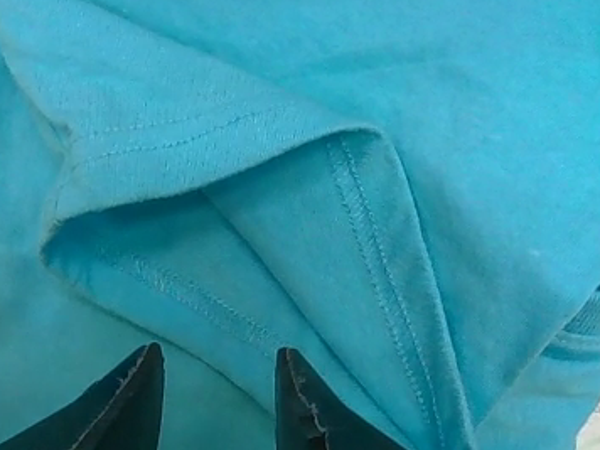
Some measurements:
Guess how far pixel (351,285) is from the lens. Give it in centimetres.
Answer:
18.5 centimeters
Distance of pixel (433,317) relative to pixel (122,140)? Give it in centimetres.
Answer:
9.2 centimeters
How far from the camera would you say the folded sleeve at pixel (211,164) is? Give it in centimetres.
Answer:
16.6 centimeters
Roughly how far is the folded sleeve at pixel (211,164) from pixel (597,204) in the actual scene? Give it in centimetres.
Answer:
9.3 centimeters
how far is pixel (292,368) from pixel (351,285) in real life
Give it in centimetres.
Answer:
5.9 centimeters
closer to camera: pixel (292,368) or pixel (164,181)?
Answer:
pixel (292,368)
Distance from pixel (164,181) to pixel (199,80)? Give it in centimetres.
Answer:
2.9 centimeters
